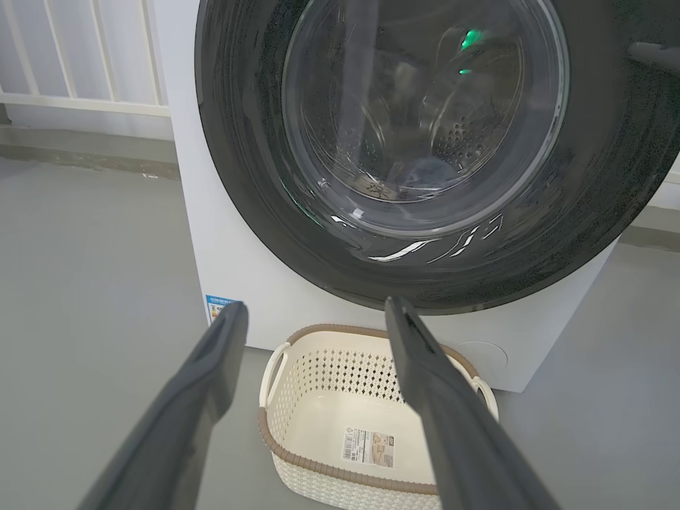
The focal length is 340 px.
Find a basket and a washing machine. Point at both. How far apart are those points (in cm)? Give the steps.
Basket: at (338, 422), depth ≈ 53.3 cm
Washing machine: at (429, 144), depth ≈ 41.5 cm
Difference across the image ≈ 41.1 cm
Depth difference = 53.3 − 41.5 = 11.8 cm
Distance = √(difference across the image² + depth difference²) = √(41.1² + 11.8²) = 42.8 cm
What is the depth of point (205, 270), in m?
0.55
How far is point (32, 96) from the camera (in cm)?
123.5
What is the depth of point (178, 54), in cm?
37.6
